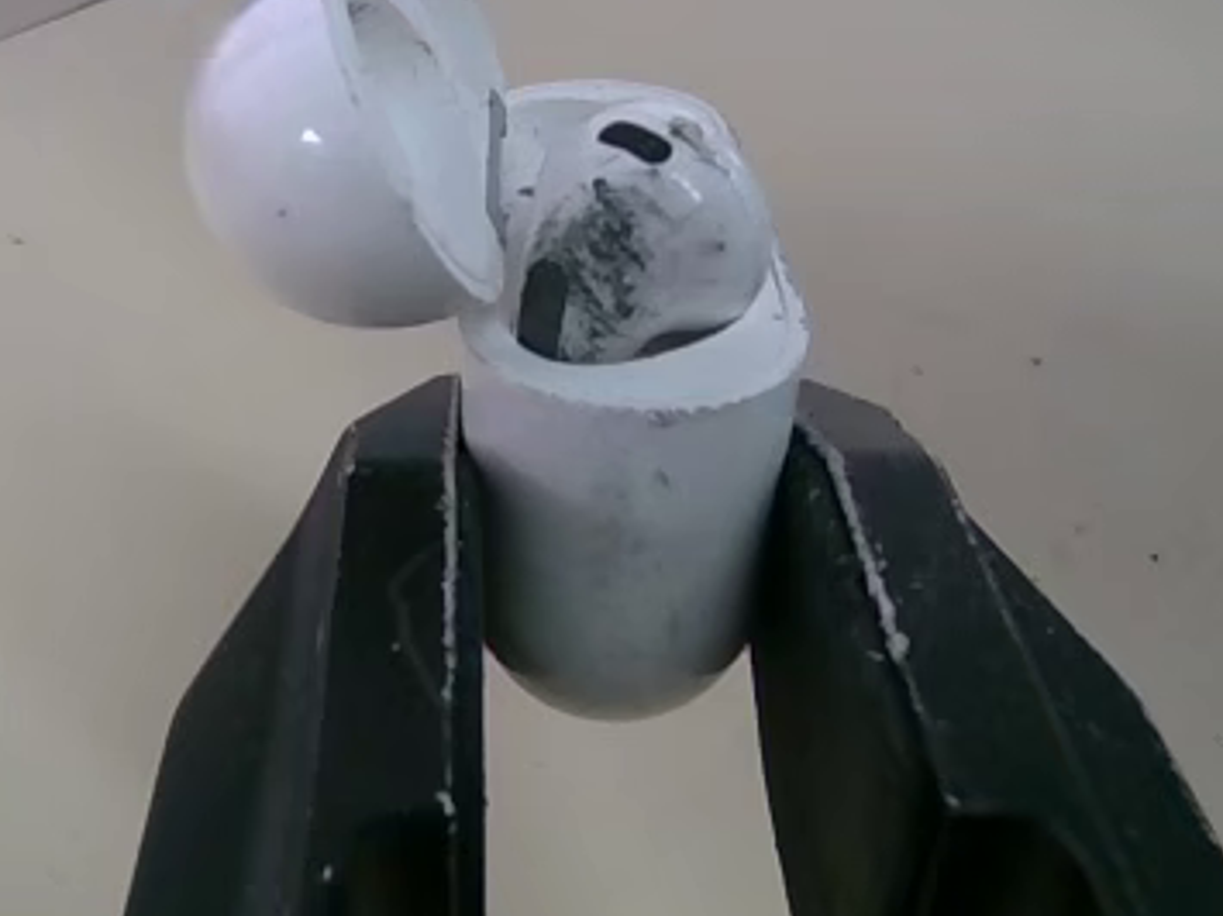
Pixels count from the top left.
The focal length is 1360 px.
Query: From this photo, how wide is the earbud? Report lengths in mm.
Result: 13mm.
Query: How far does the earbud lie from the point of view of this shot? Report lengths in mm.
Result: 73mm.
